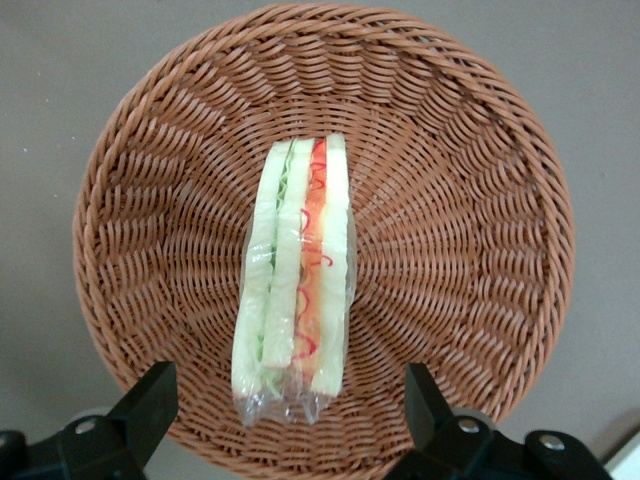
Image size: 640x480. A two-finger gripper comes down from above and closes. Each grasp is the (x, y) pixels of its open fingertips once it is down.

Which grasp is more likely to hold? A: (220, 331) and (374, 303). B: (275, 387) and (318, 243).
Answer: A

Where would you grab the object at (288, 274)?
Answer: [[206, 283], [385, 295]]

